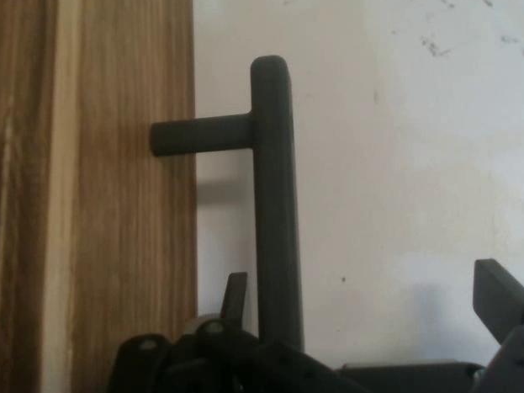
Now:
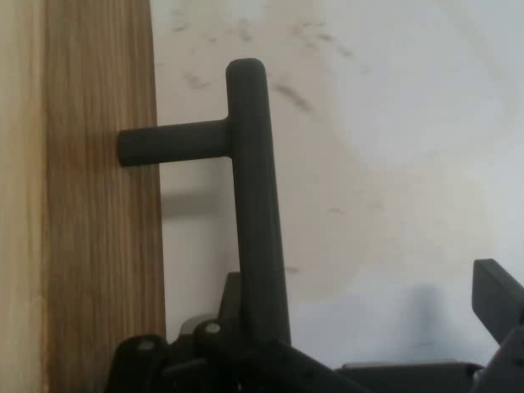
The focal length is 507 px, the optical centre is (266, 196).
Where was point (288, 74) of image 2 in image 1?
out of view
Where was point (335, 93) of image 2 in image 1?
out of view
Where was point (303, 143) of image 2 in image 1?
out of view
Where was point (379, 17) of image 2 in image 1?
out of view
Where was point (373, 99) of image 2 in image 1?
out of view
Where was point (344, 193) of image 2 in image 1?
out of view
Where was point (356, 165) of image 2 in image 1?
out of view
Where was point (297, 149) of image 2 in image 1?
out of view
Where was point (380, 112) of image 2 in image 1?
out of view
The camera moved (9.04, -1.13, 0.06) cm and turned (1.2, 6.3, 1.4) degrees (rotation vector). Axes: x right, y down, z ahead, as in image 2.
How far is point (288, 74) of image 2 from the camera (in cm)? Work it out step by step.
In image 1: out of view, so can't triangulate
Estimated depth ≈ 25.5 cm
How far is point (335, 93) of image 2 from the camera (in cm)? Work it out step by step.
In image 1: out of view, so can't triangulate
Estimated depth ≈ 25.1 cm
